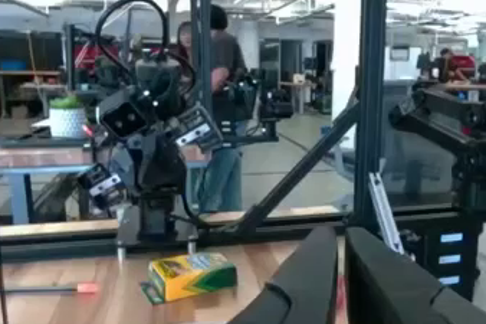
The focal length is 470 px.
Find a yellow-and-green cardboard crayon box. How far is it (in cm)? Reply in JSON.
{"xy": [184, 275], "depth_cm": 58.9}
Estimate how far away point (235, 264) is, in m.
0.689
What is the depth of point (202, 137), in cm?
61.6
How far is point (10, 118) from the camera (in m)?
4.111
